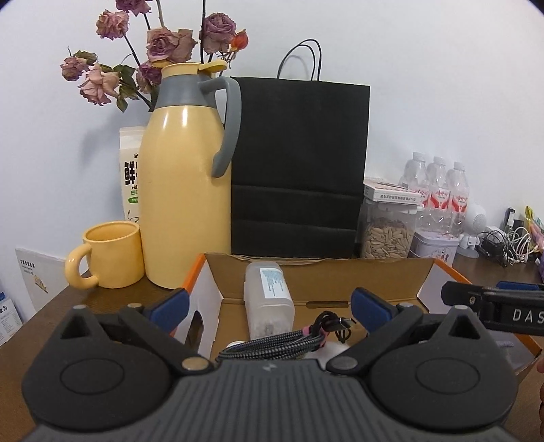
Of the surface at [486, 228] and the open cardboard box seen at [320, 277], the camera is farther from the surface at [486, 228].
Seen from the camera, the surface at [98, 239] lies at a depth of 13.4 inches.
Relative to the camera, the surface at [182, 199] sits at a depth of 11.9 inches.
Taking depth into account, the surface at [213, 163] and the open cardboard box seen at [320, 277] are 7.6 inches apart.
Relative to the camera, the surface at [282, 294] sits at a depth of 9.2 inches.
